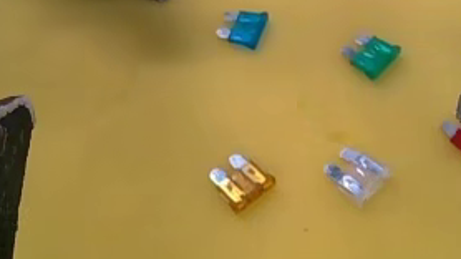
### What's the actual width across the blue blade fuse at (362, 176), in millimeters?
approximately 18 millimeters

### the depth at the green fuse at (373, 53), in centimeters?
approximately 26.3 centimeters

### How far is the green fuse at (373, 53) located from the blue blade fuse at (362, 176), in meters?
approximately 0.054 meters

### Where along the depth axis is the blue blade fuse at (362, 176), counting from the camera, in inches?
approximately 9.2 inches

